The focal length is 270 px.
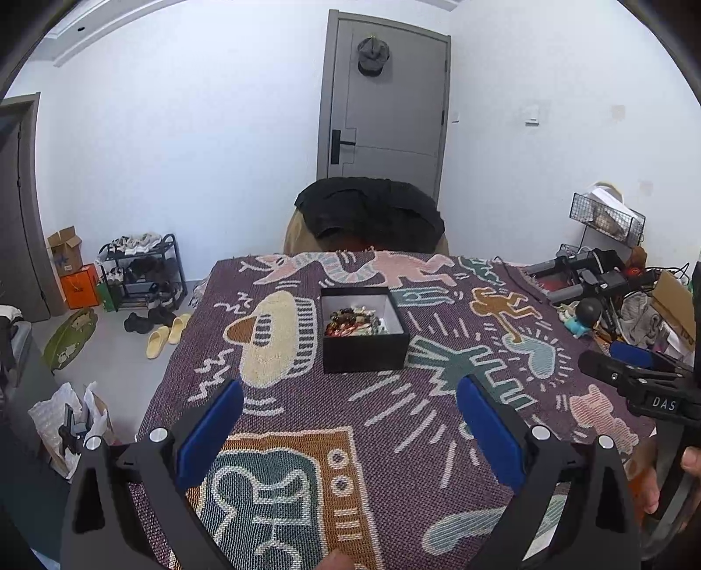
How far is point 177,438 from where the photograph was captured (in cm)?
6.4

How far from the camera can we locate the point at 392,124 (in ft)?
4.96

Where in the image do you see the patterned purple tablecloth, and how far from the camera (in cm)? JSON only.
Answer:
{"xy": [394, 408], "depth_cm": 28.7}

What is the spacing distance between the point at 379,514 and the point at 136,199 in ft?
7.05

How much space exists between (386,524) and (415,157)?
1963 mm

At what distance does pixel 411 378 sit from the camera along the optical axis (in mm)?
329

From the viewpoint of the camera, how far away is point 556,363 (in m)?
0.35

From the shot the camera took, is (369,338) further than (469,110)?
No

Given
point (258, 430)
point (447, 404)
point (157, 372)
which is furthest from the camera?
point (157, 372)

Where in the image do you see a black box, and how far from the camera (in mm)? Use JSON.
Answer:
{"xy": [365, 347], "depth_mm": 313}

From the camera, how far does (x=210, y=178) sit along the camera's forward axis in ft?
4.81

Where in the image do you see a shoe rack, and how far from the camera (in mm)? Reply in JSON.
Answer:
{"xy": [140, 272], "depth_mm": 1450}

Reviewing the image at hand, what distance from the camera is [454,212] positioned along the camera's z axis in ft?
5.41

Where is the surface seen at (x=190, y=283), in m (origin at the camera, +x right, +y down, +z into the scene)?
(-1.232, -0.129, 1.808)

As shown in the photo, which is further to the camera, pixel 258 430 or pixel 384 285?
pixel 384 285

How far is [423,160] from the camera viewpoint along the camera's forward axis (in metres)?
1.69

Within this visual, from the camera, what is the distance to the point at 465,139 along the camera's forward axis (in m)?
1.39

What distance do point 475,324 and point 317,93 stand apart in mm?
1665

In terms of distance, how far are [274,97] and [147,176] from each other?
1009 millimetres

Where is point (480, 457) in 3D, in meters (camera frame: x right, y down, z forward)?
(0.138, 0.167, 0.226)
